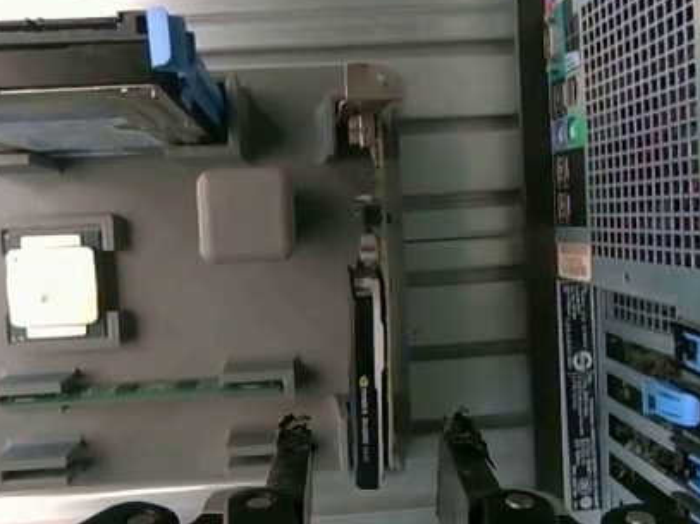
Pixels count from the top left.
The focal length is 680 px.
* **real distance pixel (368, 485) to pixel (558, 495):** 4.9 inches
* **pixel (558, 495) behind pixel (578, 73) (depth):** 2.1 inches
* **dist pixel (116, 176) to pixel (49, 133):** 3.2 inches
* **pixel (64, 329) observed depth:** 12.9 inches
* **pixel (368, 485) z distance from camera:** 11.3 inches
